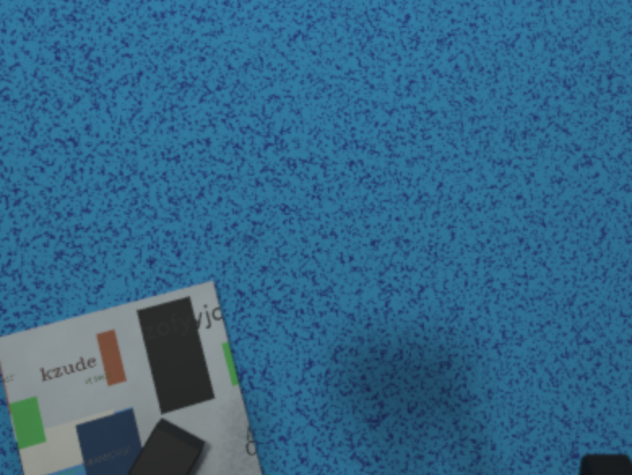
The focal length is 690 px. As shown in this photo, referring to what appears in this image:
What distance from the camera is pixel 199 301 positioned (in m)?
0.39

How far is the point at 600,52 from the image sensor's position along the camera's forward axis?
453mm

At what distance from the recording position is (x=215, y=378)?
38.9 centimetres

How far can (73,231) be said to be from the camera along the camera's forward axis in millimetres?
403

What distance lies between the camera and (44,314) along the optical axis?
15.59 inches

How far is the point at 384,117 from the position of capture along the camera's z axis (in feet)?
1.41

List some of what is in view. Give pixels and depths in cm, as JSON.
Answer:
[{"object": "block", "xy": [166, 457], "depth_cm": 35.6}, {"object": "book", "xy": [96, 433], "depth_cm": 37.9}]

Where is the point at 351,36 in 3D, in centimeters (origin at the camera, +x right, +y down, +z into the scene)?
(2.3, -12.9, 43.5)

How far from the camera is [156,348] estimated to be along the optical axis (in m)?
0.39

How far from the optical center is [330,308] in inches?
16.26

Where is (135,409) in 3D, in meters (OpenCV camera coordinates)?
(-0.097, 0.093, 0.383)
